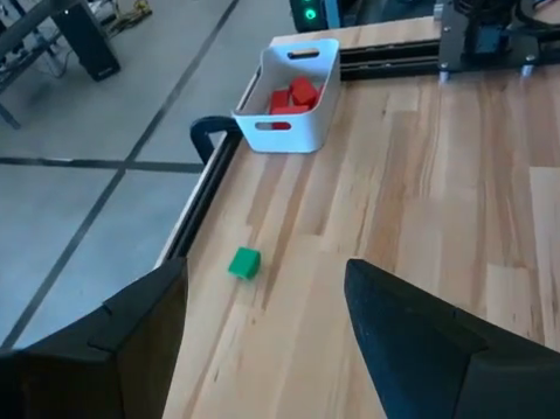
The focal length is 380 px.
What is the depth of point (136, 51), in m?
3.401
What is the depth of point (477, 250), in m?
0.413
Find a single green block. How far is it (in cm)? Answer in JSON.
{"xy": [244, 264], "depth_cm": 47.8}
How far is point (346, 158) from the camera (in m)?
0.561
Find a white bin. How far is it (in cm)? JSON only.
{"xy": [289, 98], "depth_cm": 67.5}
